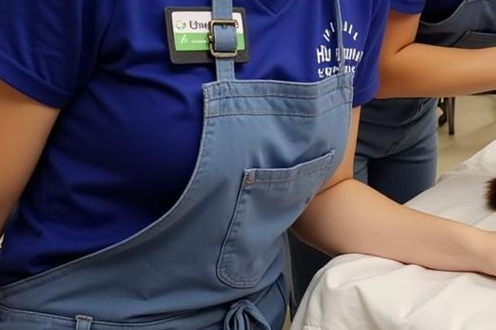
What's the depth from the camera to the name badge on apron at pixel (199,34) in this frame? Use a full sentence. The distance between the lens and the name badge on apron at pixel (199,34) is 1.38 m.
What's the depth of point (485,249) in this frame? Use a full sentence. The distance between the lens and point (485,249) is 1.45 m.
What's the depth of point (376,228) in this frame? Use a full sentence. The distance between the lens and point (376,228) is 1.48 m.
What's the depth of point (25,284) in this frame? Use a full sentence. The distance between the lens and point (25,284) is 1.38 m.
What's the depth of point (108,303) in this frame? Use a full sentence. The distance between the lens and point (108,303) is 1.38 m.
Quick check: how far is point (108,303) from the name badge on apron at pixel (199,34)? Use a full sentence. Measured point to point, point (108,303) and the name badge on apron at pixel (199,34) are 0.29 m apart.
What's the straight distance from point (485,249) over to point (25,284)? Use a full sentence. As the crow flies, point (485,249) to point (25,284) is 0.48 m.
